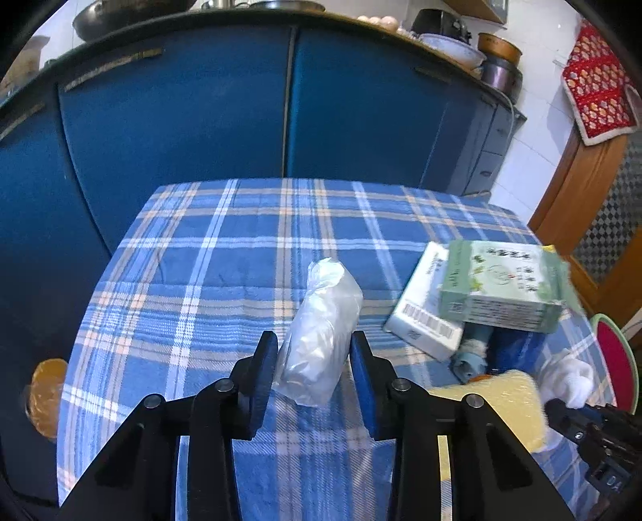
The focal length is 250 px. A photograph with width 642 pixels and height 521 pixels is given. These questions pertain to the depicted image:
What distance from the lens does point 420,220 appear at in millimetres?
254

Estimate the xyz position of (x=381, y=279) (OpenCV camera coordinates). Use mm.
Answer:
(52, 4, 191)

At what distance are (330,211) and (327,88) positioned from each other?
0.295m

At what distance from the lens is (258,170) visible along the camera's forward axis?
1.395 ft

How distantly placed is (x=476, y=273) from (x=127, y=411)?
0.762 ft

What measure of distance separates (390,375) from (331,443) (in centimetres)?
6.1

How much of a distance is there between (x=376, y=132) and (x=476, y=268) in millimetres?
476

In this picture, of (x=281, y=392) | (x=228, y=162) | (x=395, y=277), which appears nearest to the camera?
(x=281, y=392)

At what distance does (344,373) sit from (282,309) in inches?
2.32

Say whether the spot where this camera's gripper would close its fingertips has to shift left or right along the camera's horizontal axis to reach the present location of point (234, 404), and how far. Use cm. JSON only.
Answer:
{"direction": "left", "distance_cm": 2.7}

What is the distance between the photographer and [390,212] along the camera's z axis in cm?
25.7

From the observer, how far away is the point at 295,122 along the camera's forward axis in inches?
15.19

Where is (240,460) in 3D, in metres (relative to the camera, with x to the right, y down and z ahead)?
(-0.039, 0.098, 0.098)

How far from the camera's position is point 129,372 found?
0.118 metres

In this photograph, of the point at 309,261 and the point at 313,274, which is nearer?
the point at 313,274

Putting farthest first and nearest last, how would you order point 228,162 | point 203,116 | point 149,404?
point 228,162, point 203,116, point 149,404

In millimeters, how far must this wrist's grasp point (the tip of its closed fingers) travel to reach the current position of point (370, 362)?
43

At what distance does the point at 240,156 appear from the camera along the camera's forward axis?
0.384m

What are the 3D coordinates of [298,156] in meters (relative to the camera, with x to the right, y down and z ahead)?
(-0.032, -0.228, 0.442)

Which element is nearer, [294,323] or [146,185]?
[294,323]

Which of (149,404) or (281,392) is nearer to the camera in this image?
(149,404)

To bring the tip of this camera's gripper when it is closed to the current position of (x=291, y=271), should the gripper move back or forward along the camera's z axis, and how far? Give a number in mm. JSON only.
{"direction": "forward", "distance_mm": 57}

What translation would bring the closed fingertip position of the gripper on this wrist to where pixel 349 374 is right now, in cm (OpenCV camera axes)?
(2.1, 2.5, 0.7)

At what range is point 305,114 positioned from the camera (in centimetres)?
38.2

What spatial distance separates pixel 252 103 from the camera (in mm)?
324

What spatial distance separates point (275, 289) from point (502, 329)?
16.7cm

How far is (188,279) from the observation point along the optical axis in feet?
0.568
